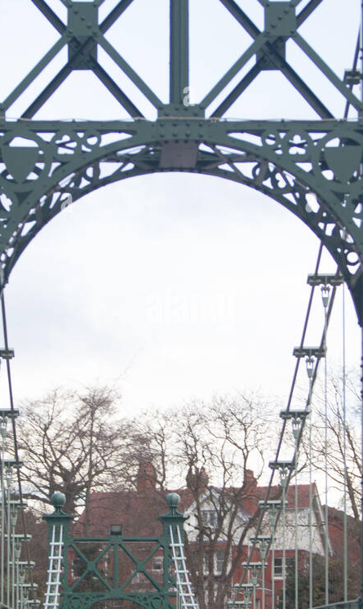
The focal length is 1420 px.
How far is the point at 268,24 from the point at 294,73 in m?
0.40

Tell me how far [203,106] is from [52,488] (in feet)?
105

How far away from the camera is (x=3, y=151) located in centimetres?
939

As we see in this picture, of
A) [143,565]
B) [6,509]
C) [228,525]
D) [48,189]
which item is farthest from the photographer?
[228,525]

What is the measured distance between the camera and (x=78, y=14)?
977 centimetres

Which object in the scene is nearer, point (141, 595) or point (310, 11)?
point (310, 11)

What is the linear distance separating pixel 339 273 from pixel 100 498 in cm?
3201

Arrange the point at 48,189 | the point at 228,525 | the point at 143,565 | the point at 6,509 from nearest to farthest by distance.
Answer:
the point at 48,189 < the point at 6,509 < the point at 143,565 < the point at 228,525

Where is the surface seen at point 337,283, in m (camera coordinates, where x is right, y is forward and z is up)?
(1.36, 12.41, 0.18)

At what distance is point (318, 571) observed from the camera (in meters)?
31.9

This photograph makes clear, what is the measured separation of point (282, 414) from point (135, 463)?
28.2 m

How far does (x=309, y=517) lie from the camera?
15.3 meters

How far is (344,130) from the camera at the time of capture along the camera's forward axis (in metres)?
9.49

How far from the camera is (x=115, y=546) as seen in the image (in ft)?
108

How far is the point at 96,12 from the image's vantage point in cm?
977

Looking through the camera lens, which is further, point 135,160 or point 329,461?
point 329,461

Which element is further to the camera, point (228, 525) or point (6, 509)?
point (228, 525)

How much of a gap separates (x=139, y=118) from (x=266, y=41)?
1.04 m

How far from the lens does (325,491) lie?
19326 mm

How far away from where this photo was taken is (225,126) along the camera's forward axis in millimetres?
9547

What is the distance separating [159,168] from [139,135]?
1.92 feet

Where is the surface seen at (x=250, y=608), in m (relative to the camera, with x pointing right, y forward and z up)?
(0.97, 19.75, -4.25)

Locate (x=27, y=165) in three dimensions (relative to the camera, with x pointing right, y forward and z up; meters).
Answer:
(-1.01, 9.34, 0.91)
